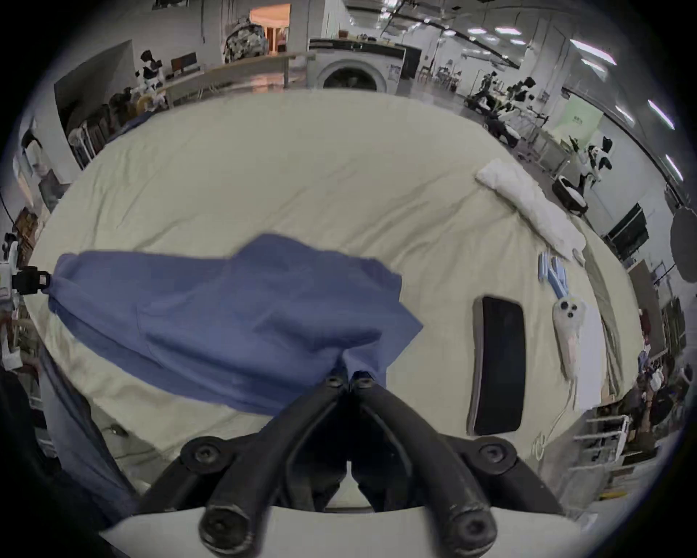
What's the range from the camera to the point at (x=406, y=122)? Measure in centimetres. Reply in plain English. The point at (x=406, y=122) has a depth from the camera of 45.1 cm.
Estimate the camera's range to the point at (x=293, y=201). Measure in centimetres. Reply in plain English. The point at (x=293, y=201) lies at roughly 25.8 cm from the camera.
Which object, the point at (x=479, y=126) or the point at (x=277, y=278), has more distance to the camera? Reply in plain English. Between the point at (x=479, y=126) and the point at (x=277, y=278), the object deeper in the scene is the point at (x=479, y=126).
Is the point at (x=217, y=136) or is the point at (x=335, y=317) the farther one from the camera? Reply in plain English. Of the point at (x=217, y=136) and the point at (x=335, y=317), the one sitting further away is the point at (x=217, y=136).
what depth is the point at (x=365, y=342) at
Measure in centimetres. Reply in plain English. Measured from the camera, the point at (x=365, y=342) is 16.4 cm away.
